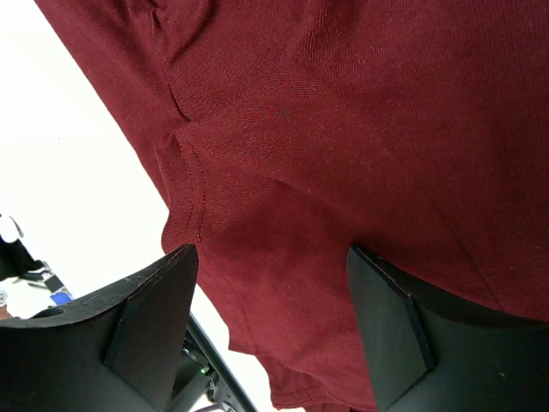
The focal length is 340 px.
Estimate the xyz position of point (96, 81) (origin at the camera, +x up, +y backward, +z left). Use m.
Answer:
(0.066, -0.180, 0.094)

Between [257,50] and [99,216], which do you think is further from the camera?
[99,216]

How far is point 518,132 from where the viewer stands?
0.278 ft

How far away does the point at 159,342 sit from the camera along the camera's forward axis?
0.102 meters

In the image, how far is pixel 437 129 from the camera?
9.6 centimetres

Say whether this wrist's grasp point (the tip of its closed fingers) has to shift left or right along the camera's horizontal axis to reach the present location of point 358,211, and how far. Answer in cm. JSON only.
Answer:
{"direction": "right", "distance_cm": 3.3}

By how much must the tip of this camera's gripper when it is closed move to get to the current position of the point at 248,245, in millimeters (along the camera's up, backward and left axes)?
(0, -24, 12)

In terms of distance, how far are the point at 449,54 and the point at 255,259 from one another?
0.126 m

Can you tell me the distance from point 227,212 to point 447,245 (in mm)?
97

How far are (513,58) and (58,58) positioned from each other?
24.9 cm

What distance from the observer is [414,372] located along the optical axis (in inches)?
3.05

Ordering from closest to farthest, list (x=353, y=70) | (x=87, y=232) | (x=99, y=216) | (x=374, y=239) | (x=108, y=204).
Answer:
(x=353, y=70) < (x=374, y=239) < (x=108, y=204) < (x=99, y=216) < (x=87, y=232)

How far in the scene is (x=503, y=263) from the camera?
0.342 ft

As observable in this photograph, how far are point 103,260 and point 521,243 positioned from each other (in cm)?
41.9

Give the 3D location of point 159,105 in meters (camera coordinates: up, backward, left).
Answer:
(0.048, -0.162, 0.054)

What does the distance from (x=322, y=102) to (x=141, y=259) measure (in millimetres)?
265

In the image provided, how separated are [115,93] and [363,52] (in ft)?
0.442

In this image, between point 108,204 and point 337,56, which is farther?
point 108,204

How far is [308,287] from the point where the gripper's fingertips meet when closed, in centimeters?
3.8

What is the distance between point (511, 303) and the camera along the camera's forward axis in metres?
0.109

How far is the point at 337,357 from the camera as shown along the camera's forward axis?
0.605 ft

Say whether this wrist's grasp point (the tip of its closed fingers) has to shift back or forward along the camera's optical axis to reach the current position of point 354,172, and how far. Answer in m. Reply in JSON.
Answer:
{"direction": "back", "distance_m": 0.029}

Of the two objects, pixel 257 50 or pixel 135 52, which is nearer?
pixel 257 50

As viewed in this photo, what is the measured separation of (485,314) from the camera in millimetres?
72

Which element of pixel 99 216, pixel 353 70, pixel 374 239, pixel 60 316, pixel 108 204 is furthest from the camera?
pixel 99 216

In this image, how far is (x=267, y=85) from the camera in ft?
0.406

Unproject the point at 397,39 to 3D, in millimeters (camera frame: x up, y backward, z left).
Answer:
(44, -90, -34)
